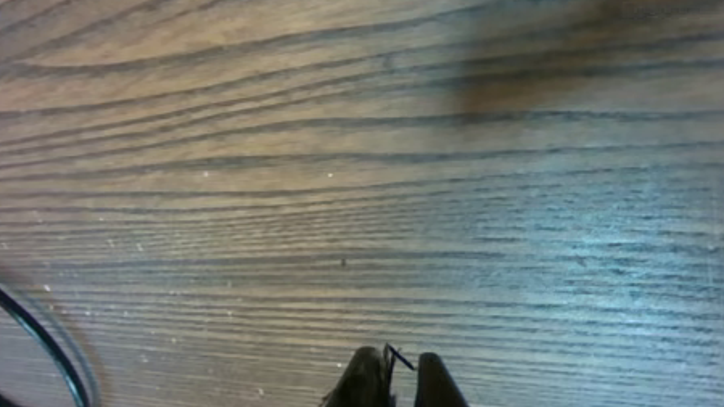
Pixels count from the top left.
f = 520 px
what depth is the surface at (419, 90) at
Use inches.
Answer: 4.7 in
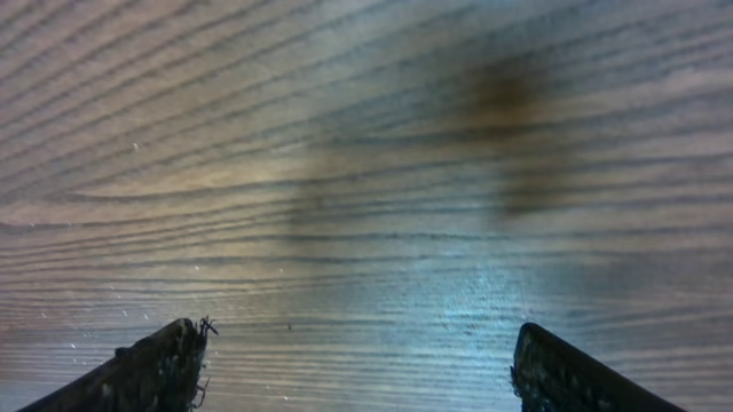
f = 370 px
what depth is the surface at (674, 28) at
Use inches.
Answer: 3.7 in
